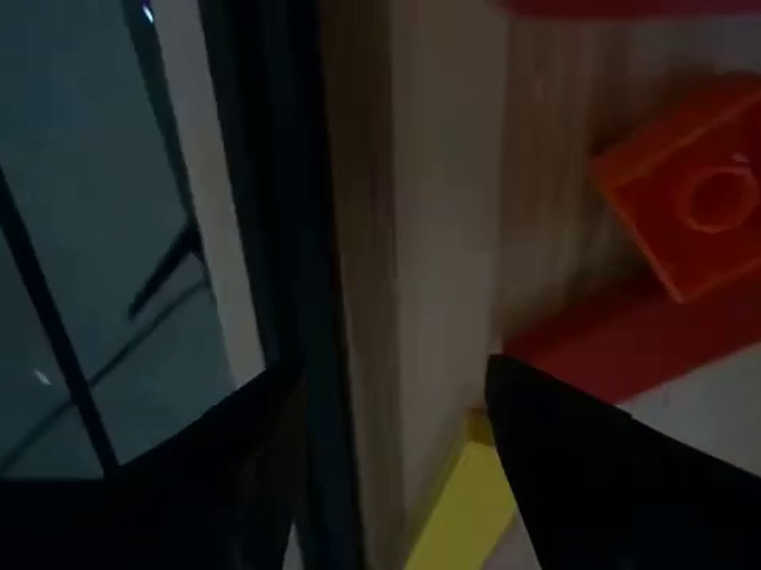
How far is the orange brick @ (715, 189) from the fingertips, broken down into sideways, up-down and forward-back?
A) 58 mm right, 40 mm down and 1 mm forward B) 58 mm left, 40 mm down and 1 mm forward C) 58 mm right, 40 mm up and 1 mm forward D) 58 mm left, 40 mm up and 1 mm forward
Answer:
C
